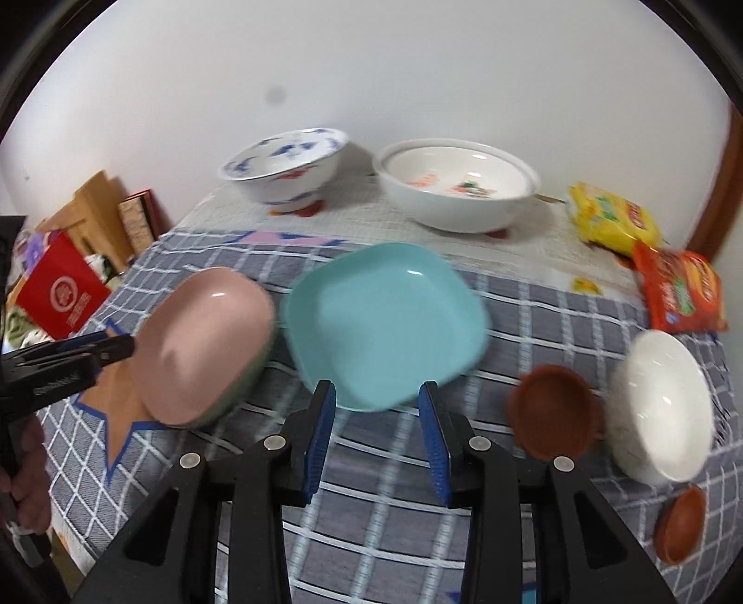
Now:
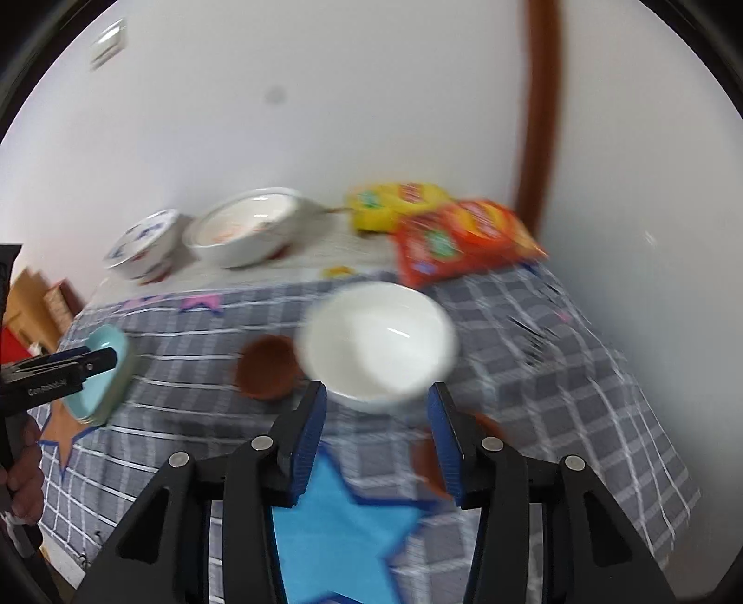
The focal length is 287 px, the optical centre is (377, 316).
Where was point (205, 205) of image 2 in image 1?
[380, 136]
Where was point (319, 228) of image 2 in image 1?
[536, 214]
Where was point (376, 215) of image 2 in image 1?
[618, 232]
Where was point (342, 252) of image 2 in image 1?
[575, 258]
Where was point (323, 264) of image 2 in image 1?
[569, 270]
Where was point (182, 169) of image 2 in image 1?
[361, 85]
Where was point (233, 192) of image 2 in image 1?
[427, 133]
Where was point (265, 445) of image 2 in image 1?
on the gripper
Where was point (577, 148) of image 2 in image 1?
out of view
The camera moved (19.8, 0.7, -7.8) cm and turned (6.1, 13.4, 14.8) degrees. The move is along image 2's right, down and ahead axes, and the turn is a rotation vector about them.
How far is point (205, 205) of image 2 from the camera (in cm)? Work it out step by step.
Same point in image 1: (380, 136)
Lens distortion: too large to triangulate
Depth ≈ 47.1 cm
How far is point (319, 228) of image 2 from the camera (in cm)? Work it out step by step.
Same point in image 1: (536, 214)
Lens distortion: too large to triangulate
Depth ≈ 47.2 cm
